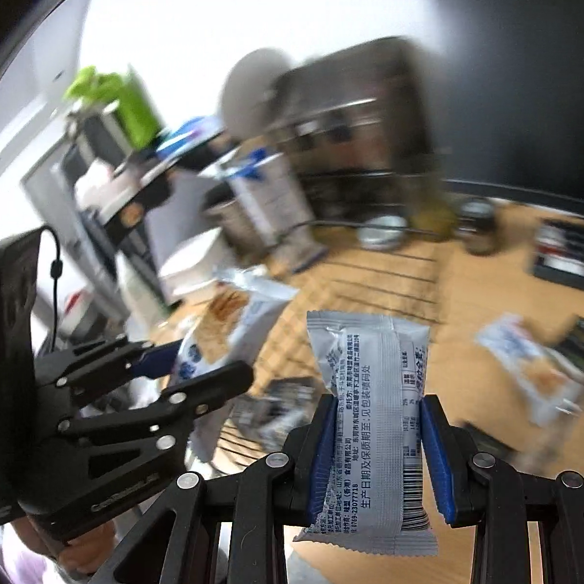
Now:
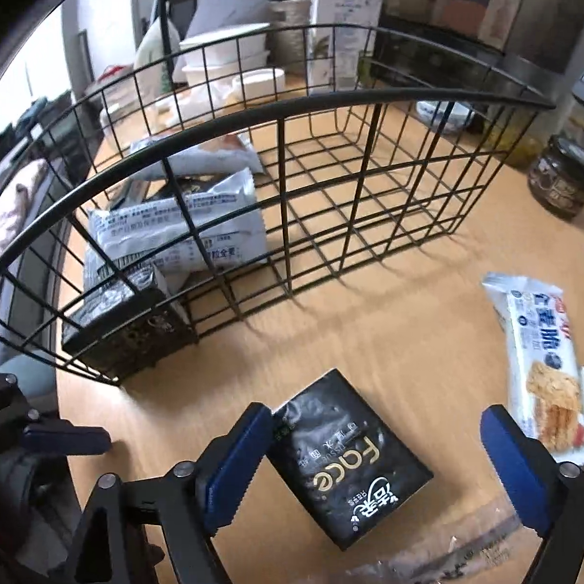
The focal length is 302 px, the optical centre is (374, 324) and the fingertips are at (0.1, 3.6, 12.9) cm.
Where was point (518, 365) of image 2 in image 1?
[515, 371]
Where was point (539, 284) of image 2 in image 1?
[504, 325]
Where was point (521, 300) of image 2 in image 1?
[500, 342]
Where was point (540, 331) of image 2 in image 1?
[518, 350]
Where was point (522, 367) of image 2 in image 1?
[518, 371]
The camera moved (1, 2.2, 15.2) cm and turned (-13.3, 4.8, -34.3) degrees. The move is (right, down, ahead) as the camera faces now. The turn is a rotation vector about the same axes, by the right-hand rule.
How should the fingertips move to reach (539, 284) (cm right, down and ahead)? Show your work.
Match in image 1: (504, 325)
Lens distortion: too large to triangulate
Estimated depth ≈ 16.0 cm
Right of the camera ≈ 9.9 cm
Down from the camera ≈ -2.4 cm
From the fingertips = (right, down, depth) - fingertips = (9.9, -2.4, 16.0) - (0.1, 3.6, 12.9) = (9.8, -6.0, 3.1) cm
Between the fingers? no
